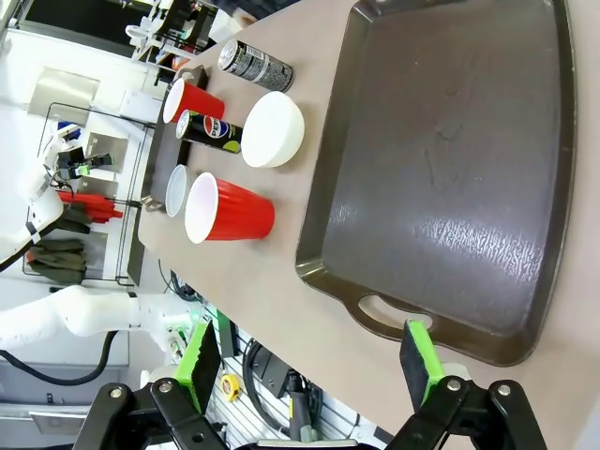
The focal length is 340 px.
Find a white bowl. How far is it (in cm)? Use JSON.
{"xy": [274, 127], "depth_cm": 46.6}
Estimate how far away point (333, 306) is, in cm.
39.8
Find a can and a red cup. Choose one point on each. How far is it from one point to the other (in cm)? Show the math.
Can: pixel (240, 60), depth ≈ 44.7 cm
Red cup: pixel (223, 211), depth ≈ 43.2 cm
Gap in the image plane ≈ 22.3 cm
Depth gap = 44.7 - 43.2 = 1.5 cm
Distance = √(gap in the image plane² + depth gap²) = √(22.3² + 1.5²) = 22.4 cm
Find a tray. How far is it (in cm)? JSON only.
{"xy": [441, 199], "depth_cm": 30.8}
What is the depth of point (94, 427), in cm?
6.6
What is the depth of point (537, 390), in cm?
21.4
